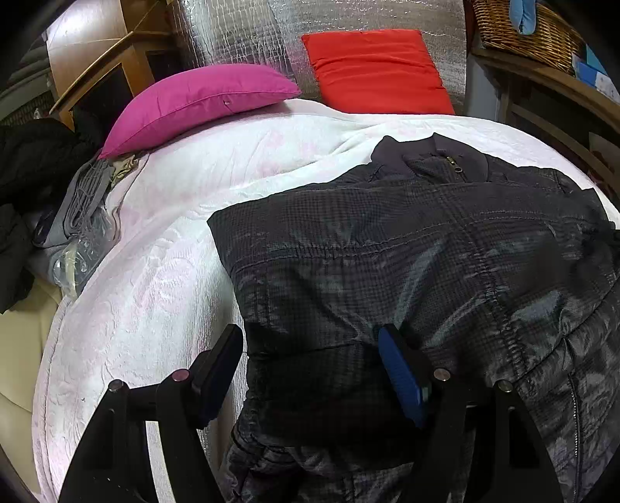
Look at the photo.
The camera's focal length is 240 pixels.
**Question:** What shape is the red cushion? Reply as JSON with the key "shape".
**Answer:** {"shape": "square"}

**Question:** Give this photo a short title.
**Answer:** Robot gripper over a bed

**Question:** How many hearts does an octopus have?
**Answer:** An octopus has three hearts.

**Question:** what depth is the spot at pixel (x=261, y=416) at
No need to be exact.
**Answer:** It's about 0.09 m away.

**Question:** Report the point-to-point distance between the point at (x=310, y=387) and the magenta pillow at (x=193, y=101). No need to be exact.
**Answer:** That's roughly 0.42 m.

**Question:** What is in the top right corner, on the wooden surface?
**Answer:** It is a brown wicker basket.

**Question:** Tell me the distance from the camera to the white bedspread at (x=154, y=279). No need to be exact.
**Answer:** 0.24 m.

